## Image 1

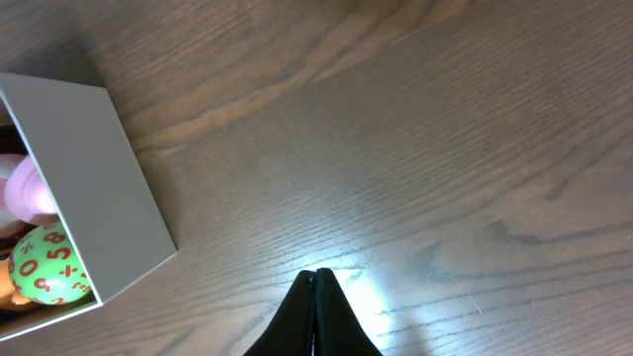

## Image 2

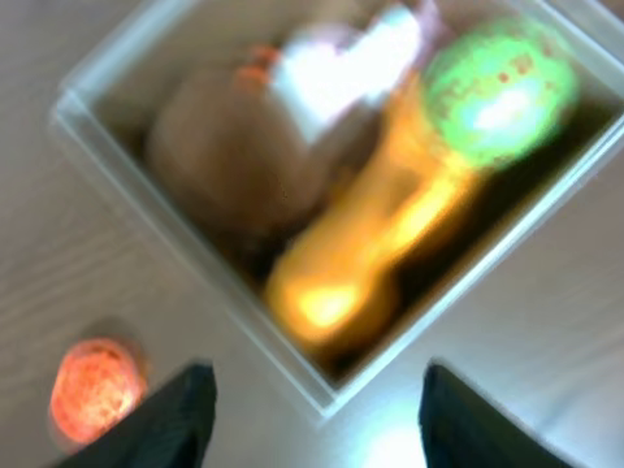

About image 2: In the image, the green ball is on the right.
